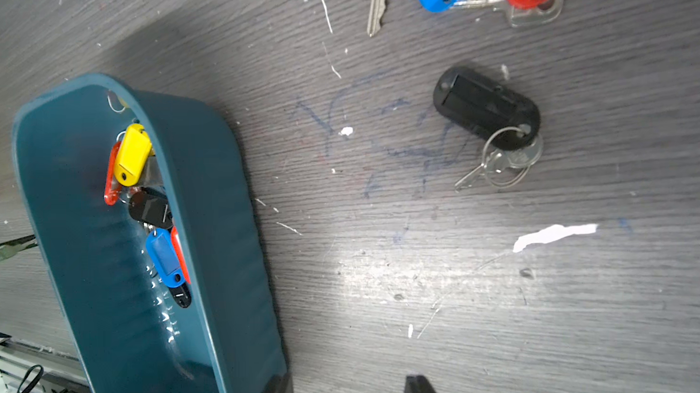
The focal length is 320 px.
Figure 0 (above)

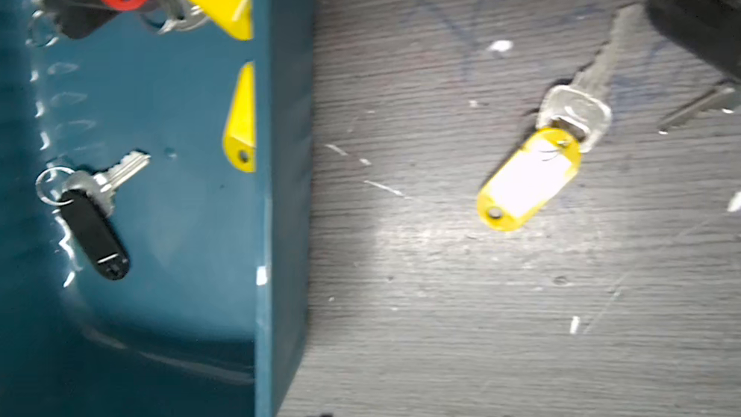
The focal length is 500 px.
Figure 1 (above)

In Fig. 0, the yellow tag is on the left.
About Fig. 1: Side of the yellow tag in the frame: right.
